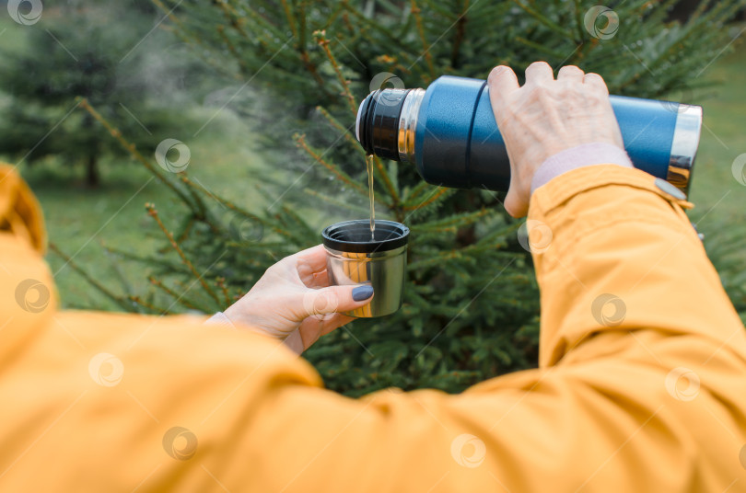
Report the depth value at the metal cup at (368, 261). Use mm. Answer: Depth: 727 mm.
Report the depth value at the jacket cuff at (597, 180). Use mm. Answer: Depth: 535 mm.
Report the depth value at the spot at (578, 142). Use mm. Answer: Depth: 576 mm.
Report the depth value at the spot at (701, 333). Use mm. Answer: Depth: 487 mm.
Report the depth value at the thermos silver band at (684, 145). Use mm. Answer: Depth: 676 mm.
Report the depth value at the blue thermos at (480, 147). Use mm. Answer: Depth: 706 mm.
